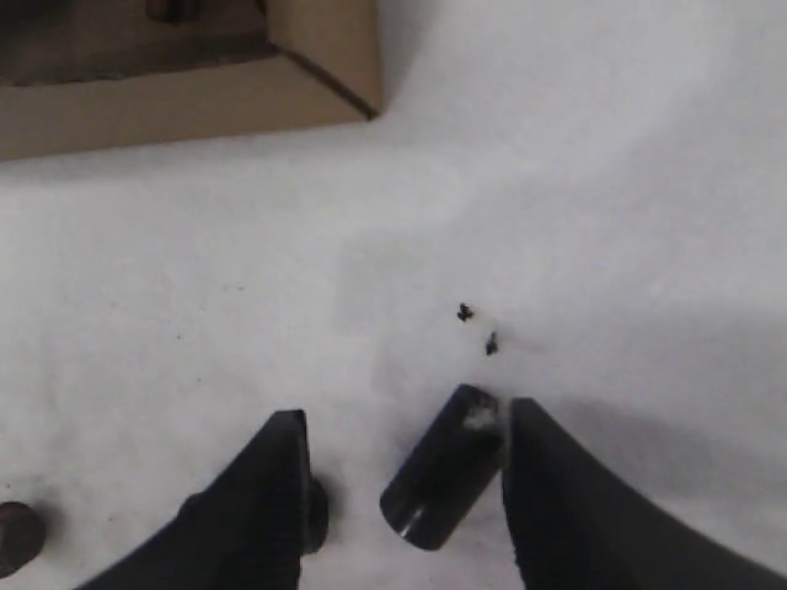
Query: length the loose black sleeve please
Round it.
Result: 4 centimetres
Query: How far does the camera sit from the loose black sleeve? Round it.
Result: 13 centimetres
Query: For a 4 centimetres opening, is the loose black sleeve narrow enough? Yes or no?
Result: yes
